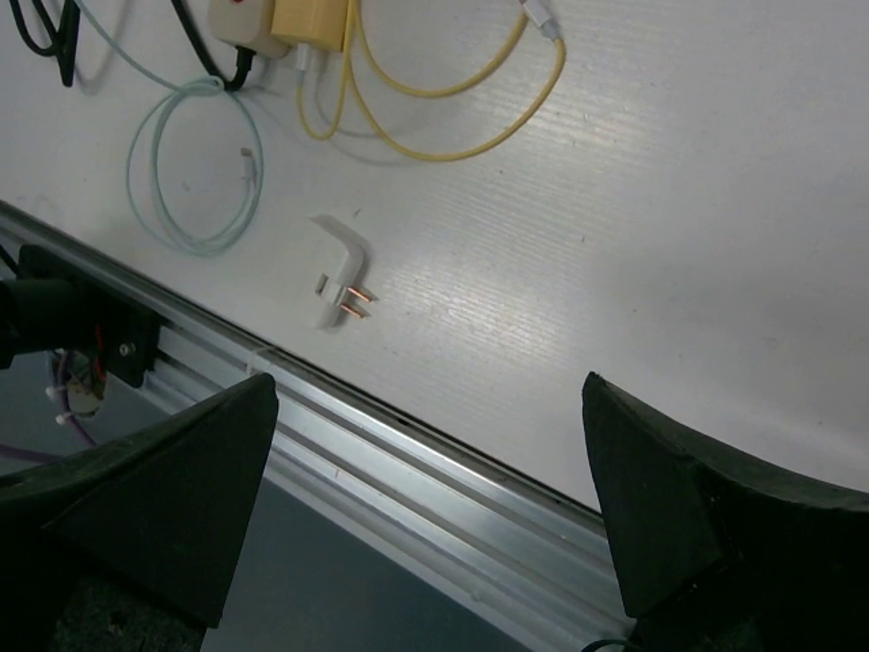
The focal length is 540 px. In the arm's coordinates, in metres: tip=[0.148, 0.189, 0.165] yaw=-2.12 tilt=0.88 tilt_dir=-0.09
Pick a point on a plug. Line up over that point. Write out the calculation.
Plug: at (327, 250)
Spot straight below the gripper: (577, 327)
Error right in the picture ≈ -0.155 m
Error up in the picture ≈ 0.042 m
Picture right, in the arm's axes = (cos(yaw), sin(yaw)) = (cos(-2.12), sin(-2.12)) = (-0.522, -0.853)
Picture up, in the arm's axes = (-sin(yaw), cos(yaw)) = (0.853, -0.522)
Move = error right * picture right + error up * picture up = -0.155 * (-0.522, -0.853) + 0.042 * (0.853, -0.522) = (0.117, 0.110) m
Goal = tip + move = (0.148, 0.189) + (0.117, 0.110) = (0.265, 0.299) m
Distance to move = sqrt(0.117^2 + 0.110^2) = 0.161 m
Lined up before the move (within 0.02 m)? 0.161 >= 0.02, so no
